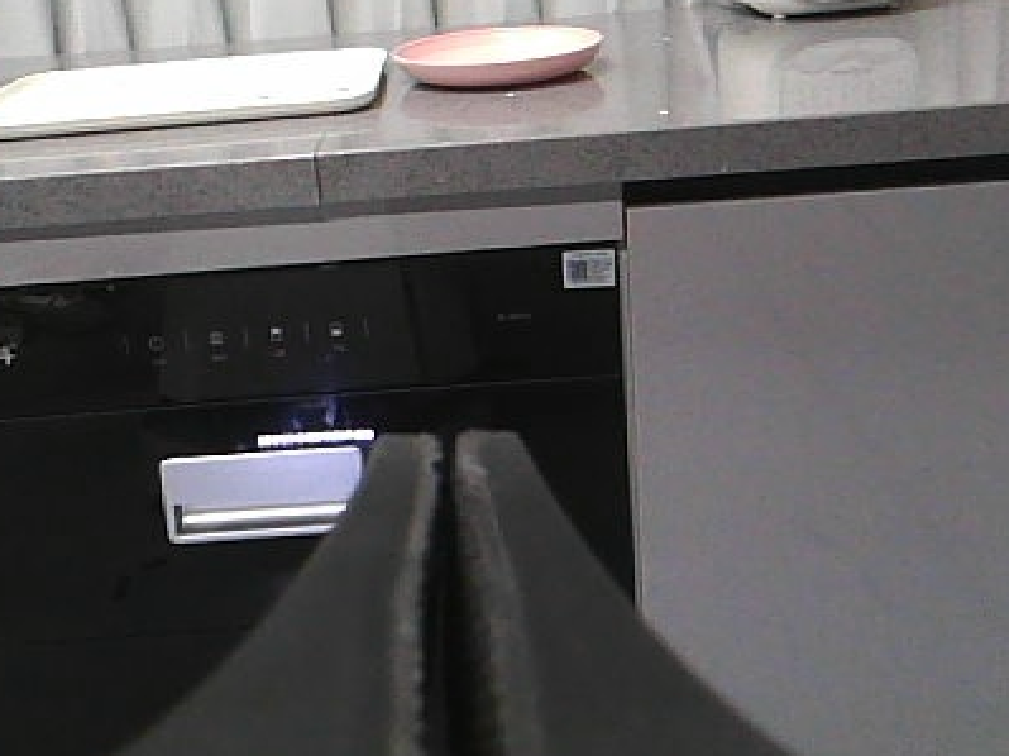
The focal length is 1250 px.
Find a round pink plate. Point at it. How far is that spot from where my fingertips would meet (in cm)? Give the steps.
Where the fingertips would meet: pixel (449, 528), depth: about 12.0 cm
Round pink plate: pixel (560, 51), depth: about 121.8 cm
Ahead = object depth - fingertip depth = 121.8 - 12.0 = 109.8 cm
Right of the fingertips: about 10.8 cm
Down from the fingertips: about -19.0 cm
Distance = sqrt(ahead^2 + right^2 + down^2) = sqrt(109.8^2 + 10.8^2 + (-19.0)^2) = 112.0 cm
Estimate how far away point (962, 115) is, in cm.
91.6
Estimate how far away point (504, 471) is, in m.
0.108
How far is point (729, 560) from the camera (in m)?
1.045
